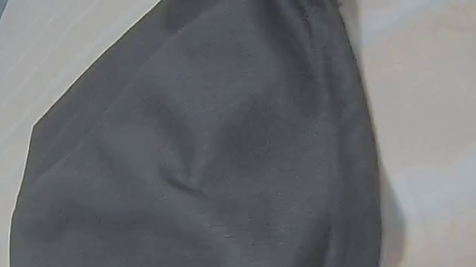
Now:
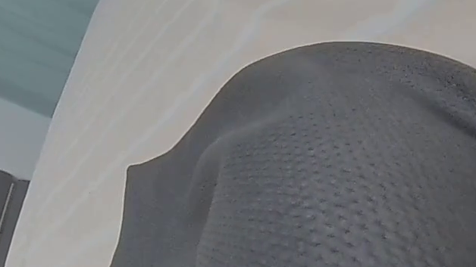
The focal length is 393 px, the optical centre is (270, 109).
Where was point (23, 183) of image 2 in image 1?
out of view
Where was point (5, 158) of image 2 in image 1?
out of view
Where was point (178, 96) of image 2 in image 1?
out of view
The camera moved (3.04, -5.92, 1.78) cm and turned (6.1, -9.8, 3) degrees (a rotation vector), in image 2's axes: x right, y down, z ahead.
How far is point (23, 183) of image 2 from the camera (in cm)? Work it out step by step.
In image 1: out of view, so can't triangulate
Estimated depth ≈ 214.9 cm
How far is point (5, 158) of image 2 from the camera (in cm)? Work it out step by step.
In image 1: out of view, so can't triangulate
Estimated depth ≈ 214.4 cm
